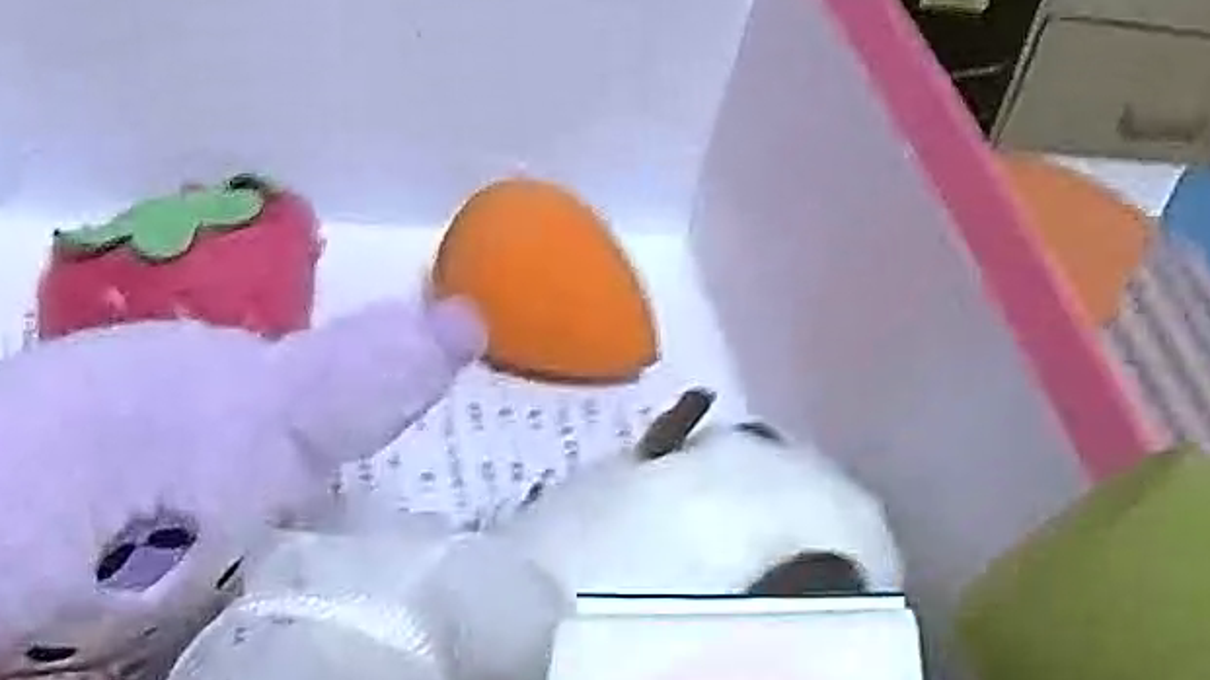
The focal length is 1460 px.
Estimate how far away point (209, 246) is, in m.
0.28
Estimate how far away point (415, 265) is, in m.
0.34
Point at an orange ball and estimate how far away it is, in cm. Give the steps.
Location: (556, 293)
Edge pixels: (471, 200), (619, 380)
Apparent size = √((619 − 471)² + (380 − 200)²) = 233 px
Real size ≈ 5.1 cm
Depth = focal length × real size / apparent size = 1460 × 5.1 / 233 = 32.0 cm
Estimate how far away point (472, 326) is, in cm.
20.3
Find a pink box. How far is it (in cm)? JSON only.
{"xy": [24, 30], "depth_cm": 27.9}
